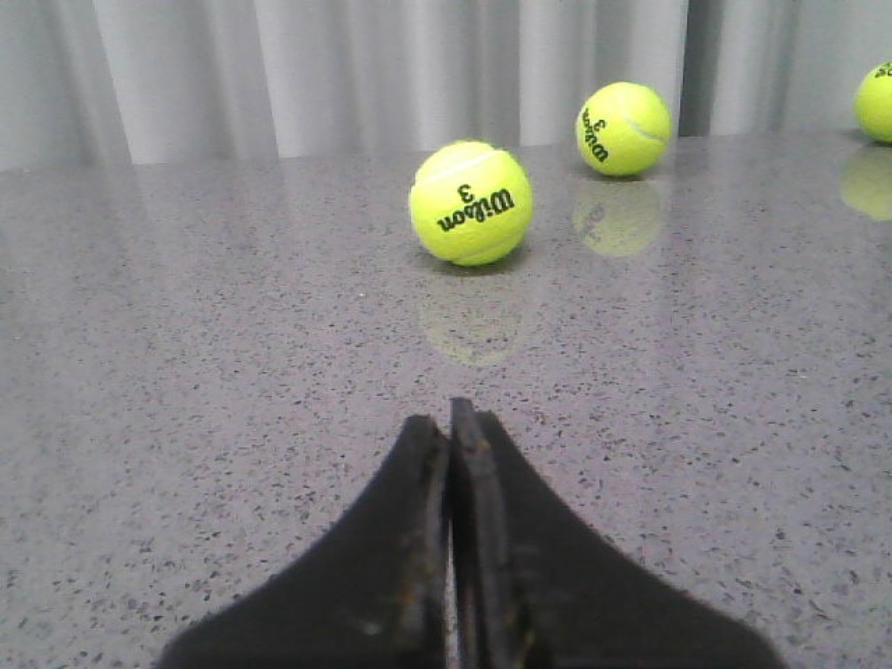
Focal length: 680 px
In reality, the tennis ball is 2.5 inches wide.
